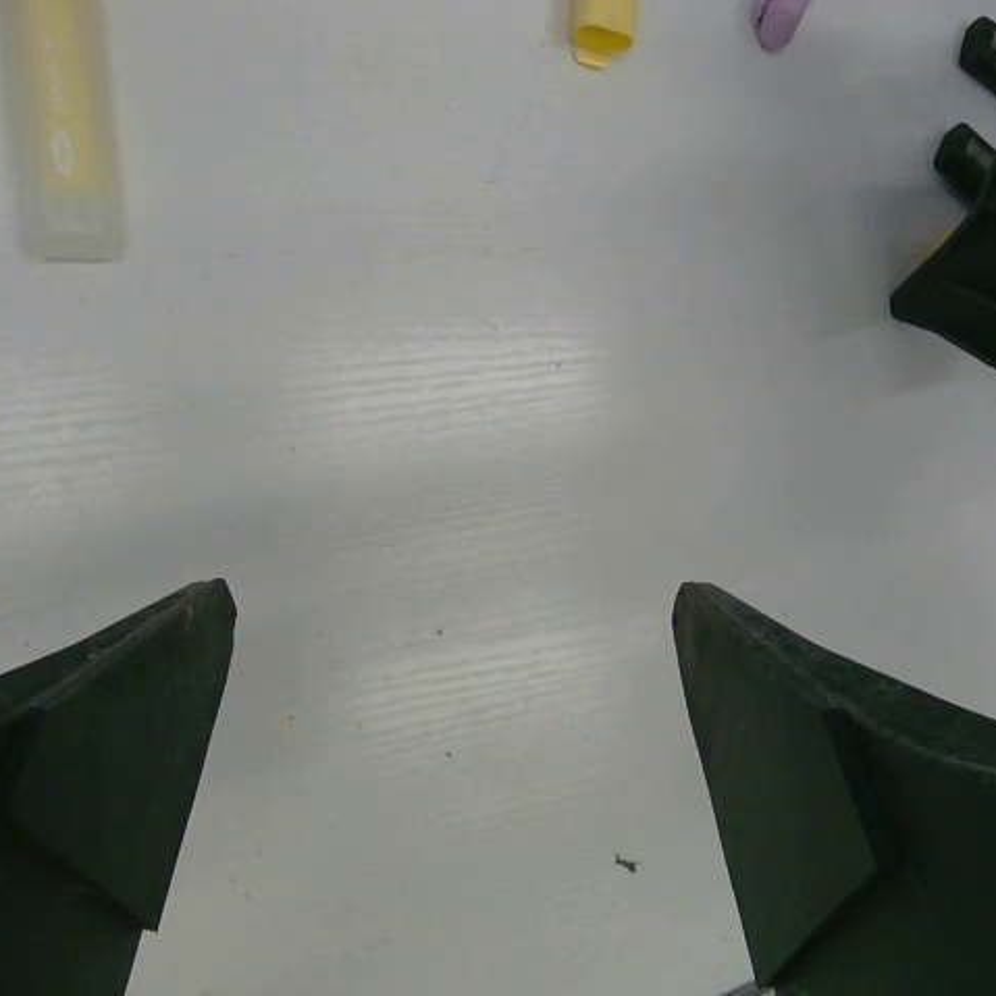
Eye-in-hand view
Query: Lateral offset, tool tip to the pale yellow pen? In mm, please. A rough figure will do. Format: JSON Count right as positive.
Result: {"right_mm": -119}
Query: If we only count the gripper's forward direction, how far is the pale yellow pen from the fingertips? In mm, please. A rough figure will do. Format: JSON
Result: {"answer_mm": 161}
